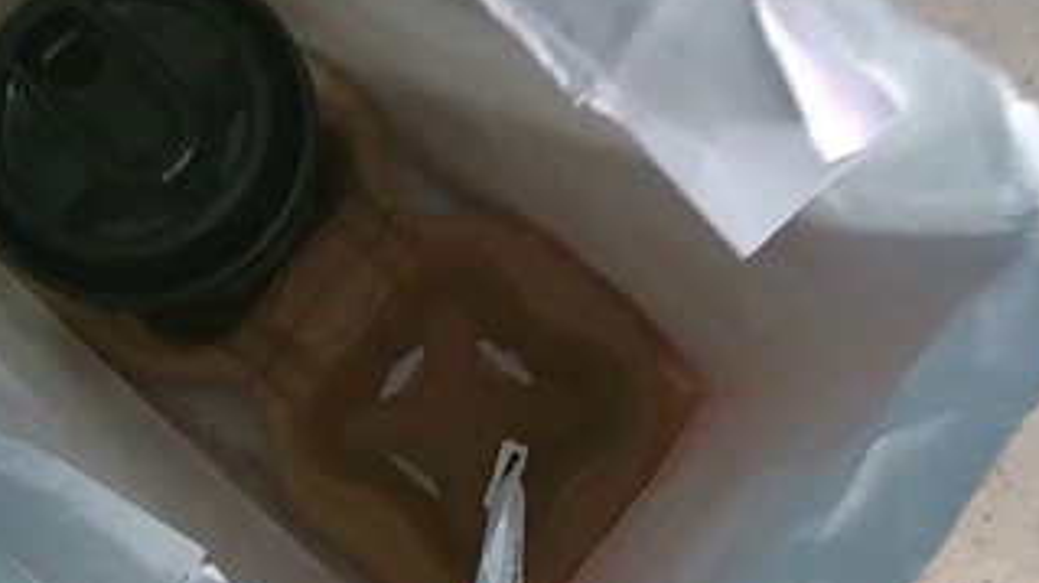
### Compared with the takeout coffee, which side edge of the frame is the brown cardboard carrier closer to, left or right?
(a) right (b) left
a

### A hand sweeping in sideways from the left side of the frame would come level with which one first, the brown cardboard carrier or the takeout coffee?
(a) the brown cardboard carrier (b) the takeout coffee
b

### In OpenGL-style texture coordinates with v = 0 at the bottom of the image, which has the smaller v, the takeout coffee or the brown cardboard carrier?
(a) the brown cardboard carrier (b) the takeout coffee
a

